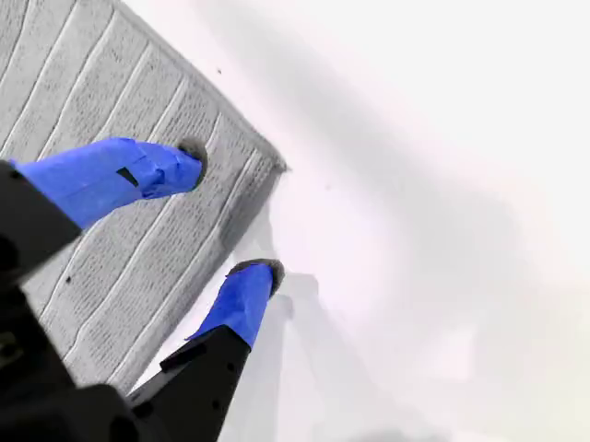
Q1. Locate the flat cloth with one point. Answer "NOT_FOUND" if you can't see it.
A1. 139,250

